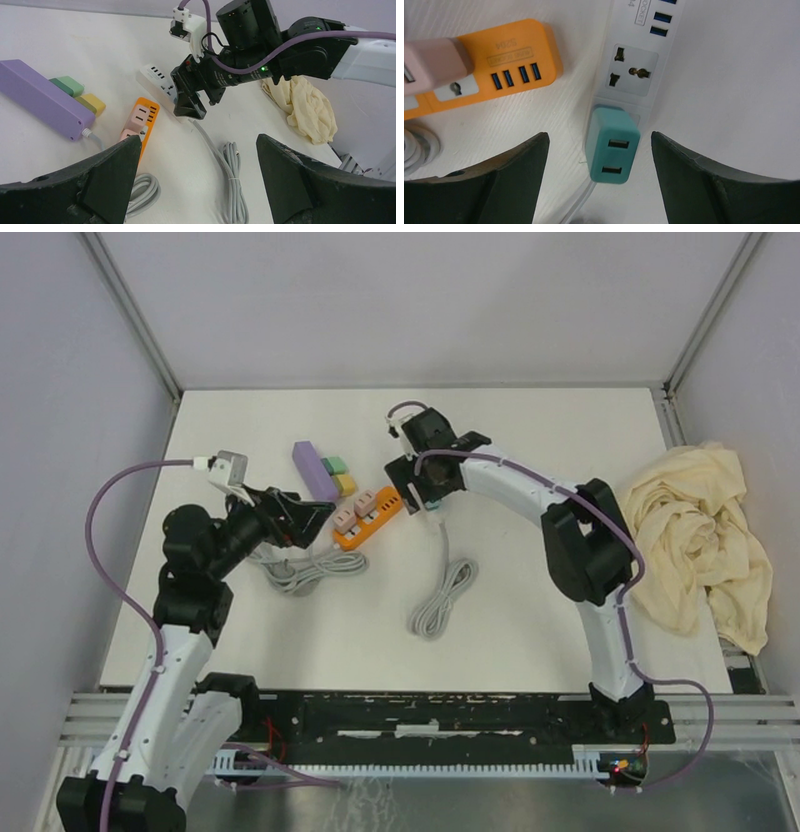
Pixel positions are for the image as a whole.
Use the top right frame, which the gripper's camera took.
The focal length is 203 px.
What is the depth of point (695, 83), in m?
0.188
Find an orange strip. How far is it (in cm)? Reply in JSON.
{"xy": [497, 70], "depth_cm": 14.8}
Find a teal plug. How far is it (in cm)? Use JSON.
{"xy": [611, 144], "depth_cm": 12.1}
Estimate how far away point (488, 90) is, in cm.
15.3
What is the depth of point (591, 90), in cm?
18.6
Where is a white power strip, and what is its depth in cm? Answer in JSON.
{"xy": [637, 56], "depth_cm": 14.9}
